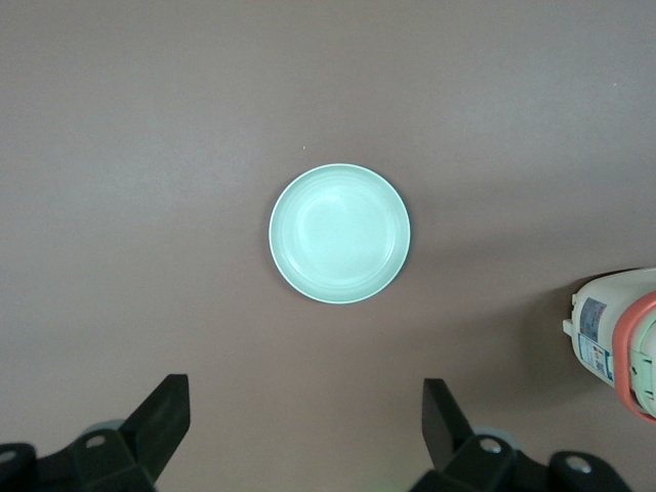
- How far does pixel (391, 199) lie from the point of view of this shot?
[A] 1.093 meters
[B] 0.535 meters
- B
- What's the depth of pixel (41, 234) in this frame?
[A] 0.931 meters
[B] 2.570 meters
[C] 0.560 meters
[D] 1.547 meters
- C
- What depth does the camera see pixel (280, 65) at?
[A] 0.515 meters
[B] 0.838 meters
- A
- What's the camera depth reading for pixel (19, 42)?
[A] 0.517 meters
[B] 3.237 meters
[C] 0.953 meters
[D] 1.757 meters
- A
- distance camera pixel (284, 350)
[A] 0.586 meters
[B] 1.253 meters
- A
